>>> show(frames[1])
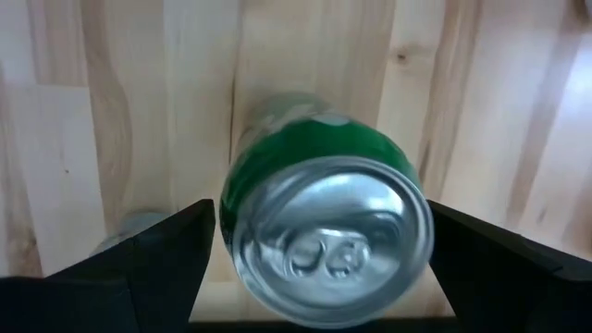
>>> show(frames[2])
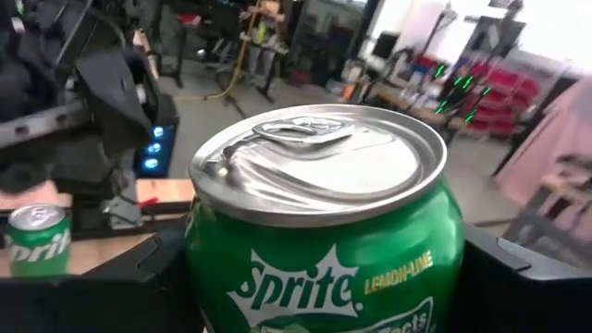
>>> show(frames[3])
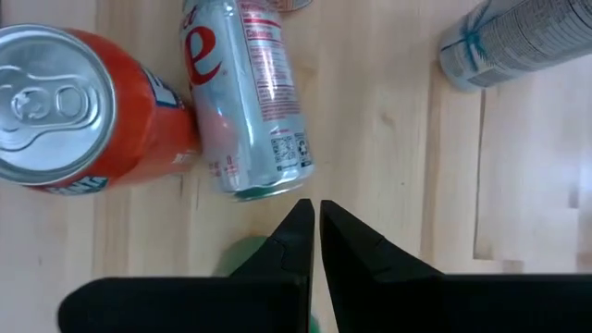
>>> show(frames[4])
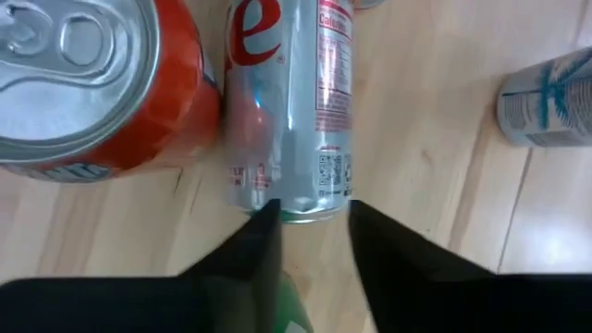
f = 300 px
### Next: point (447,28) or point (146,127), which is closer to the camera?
Point (146,127).

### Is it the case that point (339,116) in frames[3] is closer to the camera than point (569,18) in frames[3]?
no

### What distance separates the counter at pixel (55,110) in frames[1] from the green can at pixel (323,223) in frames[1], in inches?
That's roughly 7.4 inches.

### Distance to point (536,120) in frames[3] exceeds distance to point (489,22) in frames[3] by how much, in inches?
The gap is 2.3 inches.

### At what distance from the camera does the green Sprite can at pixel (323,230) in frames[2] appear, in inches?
About 2.2 inches from the camera.

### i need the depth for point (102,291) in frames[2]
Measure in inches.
Roughly 1.7 inches from the viewpoint.

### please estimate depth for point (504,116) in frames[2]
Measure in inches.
About 146.0 inches from the camera.

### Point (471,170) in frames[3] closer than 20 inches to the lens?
yes

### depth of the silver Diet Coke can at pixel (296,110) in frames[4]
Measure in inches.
Close to 5.0 inches.

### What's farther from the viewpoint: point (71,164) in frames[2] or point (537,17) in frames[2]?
Point (537,17) in frames[2], I'd say.

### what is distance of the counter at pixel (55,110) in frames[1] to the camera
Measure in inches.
Estimated at 7.0 inches.

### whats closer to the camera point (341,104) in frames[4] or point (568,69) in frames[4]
Point (341,104) in frames[4], it seems.

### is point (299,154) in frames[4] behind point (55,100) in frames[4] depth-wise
yes

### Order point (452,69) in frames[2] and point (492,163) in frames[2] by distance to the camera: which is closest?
Point (452,69) in frames[2] is in front.

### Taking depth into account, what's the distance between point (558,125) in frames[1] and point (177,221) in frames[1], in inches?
The distance is about 10.2 inches.

